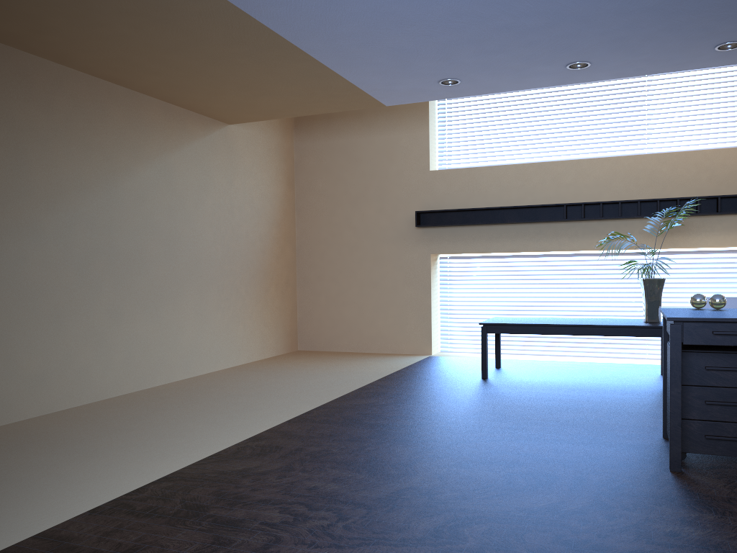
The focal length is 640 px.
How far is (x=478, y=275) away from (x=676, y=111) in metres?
3.18

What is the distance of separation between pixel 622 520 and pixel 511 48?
155 inches

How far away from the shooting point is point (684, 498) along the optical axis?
3.24m

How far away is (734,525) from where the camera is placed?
2.89 metres

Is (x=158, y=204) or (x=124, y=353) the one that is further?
(x=158, y=204)

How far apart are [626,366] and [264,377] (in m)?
4.23

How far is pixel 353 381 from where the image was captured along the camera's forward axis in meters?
6.79

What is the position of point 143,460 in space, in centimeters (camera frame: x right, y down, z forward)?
(-143, 106, 405)

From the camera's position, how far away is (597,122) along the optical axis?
8.24 m

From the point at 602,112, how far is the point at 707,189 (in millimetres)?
1637

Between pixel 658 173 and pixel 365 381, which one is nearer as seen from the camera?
pixel 365 381

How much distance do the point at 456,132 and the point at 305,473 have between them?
6.37m

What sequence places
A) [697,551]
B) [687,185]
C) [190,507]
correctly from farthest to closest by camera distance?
[687,185]
[190,507]
[697,551]

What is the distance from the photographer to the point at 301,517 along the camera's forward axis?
10.1 feet

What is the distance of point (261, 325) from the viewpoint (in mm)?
8658

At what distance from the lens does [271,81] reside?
6184mm

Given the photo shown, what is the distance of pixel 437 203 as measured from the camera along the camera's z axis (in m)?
8.72

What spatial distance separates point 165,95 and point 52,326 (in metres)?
2.65

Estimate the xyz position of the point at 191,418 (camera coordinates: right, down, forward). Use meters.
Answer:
(-1.44, 1.02, 5.19)

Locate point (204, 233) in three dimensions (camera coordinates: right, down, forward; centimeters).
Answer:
(-192, -70, 749)

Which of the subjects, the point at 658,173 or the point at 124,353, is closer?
the point at 124,353

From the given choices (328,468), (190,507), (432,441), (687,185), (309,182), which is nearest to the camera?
(190,507)

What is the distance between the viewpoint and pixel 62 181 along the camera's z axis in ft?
18.4
